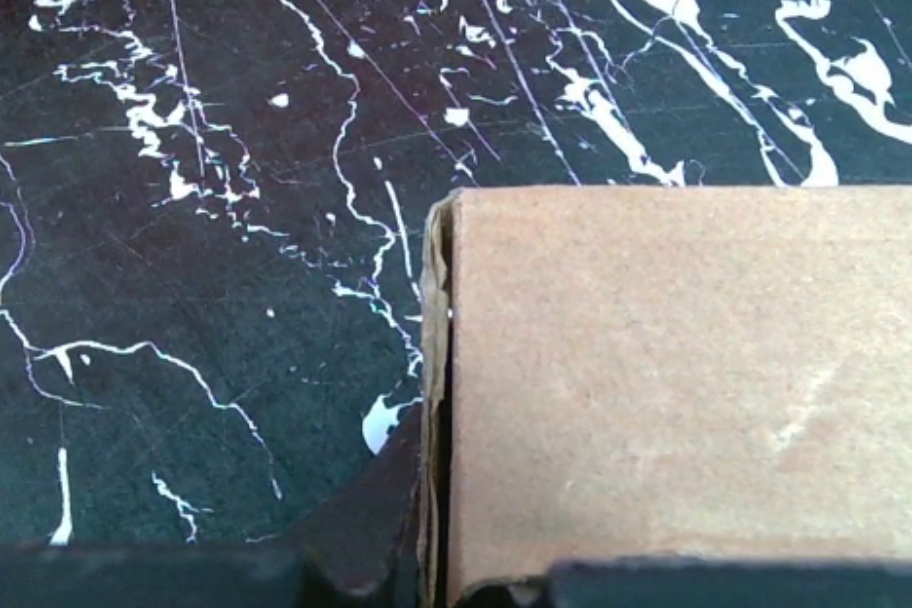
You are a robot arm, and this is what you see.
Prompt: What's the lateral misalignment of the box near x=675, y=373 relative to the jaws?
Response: 2.4 cm right.

